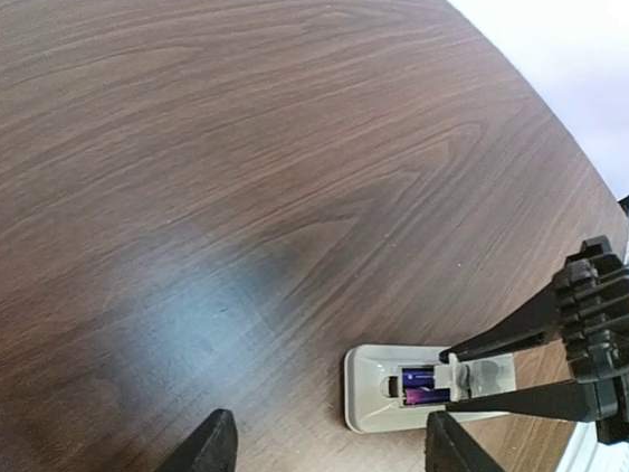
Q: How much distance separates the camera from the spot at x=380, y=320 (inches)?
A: 9.0in
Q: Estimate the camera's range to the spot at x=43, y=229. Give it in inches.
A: 6.8in
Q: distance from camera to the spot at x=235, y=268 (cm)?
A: 20.7cm
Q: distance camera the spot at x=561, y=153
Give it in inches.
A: 17.5in
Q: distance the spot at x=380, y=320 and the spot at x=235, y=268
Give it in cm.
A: 9.4cm
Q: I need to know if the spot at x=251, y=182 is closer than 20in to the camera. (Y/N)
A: Y
